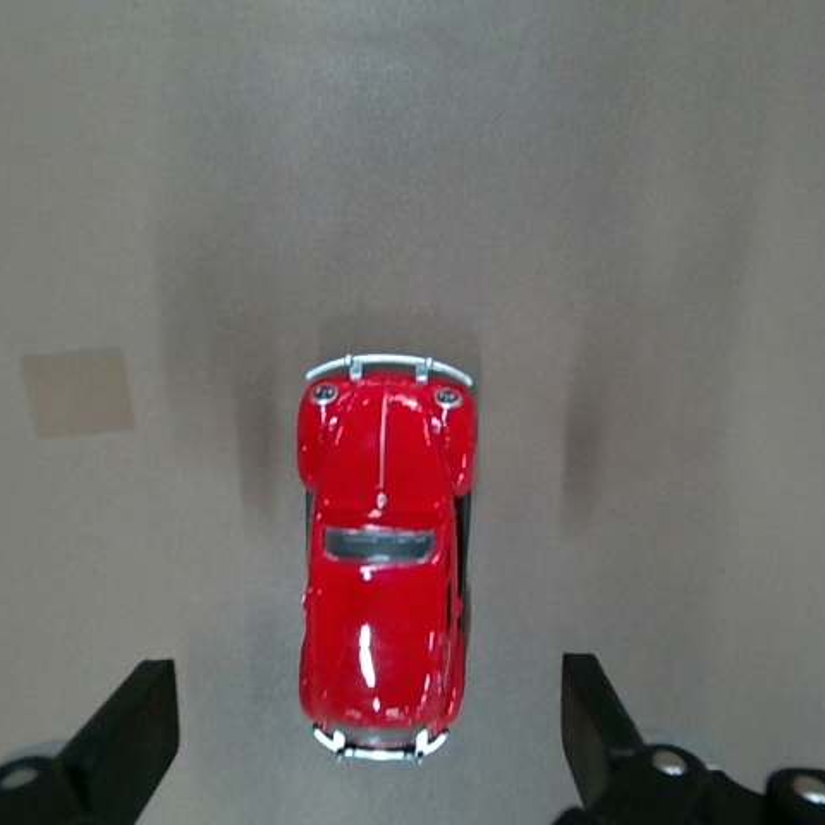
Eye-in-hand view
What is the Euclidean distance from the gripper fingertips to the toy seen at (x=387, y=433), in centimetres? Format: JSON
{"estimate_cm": 6.0}

